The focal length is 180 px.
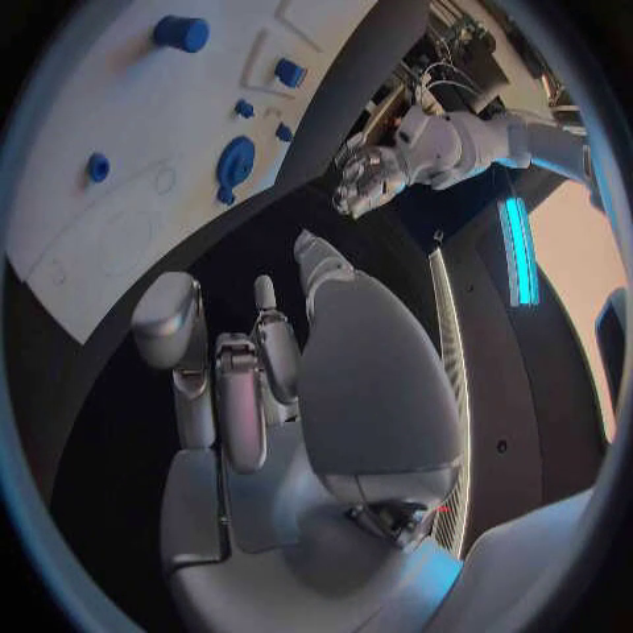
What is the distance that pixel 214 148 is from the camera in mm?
144

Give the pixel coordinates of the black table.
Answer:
[285, 218]

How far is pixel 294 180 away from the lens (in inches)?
17.65

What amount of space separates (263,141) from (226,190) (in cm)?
8.3

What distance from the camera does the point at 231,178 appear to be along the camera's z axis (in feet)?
0.616

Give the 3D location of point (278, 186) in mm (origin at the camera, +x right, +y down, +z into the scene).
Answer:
(-79, -255, 388)

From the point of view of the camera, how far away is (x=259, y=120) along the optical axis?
0.550 feet

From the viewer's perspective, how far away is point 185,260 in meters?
0.239

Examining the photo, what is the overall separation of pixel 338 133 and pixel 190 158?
0.490 metres

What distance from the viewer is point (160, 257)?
0.171 m

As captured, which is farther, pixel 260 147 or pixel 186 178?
pixel 260 147

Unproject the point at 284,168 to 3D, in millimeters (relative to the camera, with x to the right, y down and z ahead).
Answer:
(-60, -264, 341)

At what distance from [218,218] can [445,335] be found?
2.064m

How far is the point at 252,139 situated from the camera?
0.186 meters

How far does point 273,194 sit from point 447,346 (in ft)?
6.141

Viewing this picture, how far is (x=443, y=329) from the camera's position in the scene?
63.80 inches
